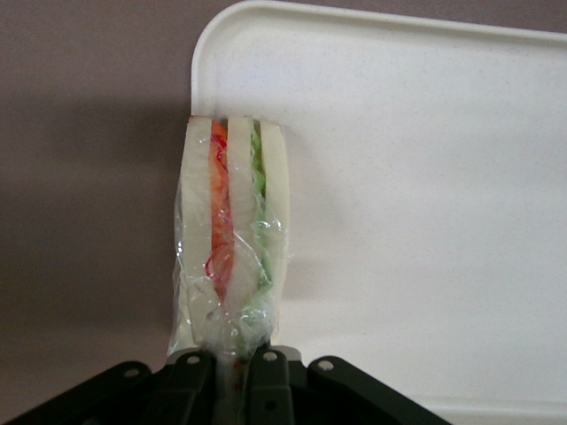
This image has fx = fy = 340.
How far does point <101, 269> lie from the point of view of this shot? 22 centimetres
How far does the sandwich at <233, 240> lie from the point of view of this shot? 14 centimetres
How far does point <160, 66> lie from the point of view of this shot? 18 centimetres
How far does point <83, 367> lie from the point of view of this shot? 25 centimetres
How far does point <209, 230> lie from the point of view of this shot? 15 centimetres
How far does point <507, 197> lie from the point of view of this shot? 20 centimetres
